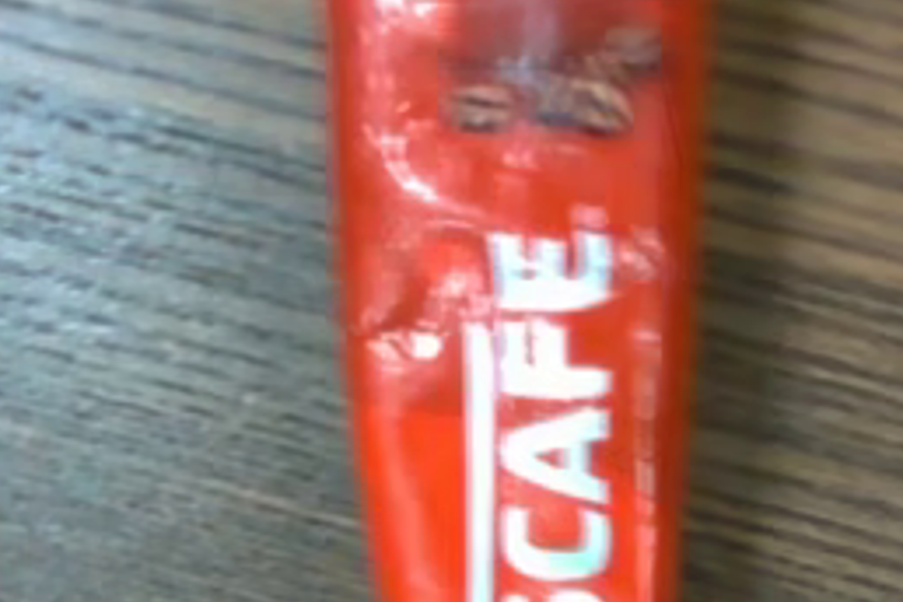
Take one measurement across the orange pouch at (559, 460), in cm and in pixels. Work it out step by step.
True size: about 2.4 cm
Opposite edges: (358, 460), (684, 460)
Apparent size = 684 - 358 = 326 px
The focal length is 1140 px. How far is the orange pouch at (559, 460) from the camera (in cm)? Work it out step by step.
Depth = focal length * true size / apparent size = 1140 * 2.4 / 326 = 8.4 cm
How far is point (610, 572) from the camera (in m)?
0.08
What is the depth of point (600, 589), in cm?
8.2
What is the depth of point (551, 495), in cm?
8.1
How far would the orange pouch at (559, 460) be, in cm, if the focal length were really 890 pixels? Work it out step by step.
Depth = focal length * true size / apparent size = 890 * 2.4 / 326 = 6.6 cm
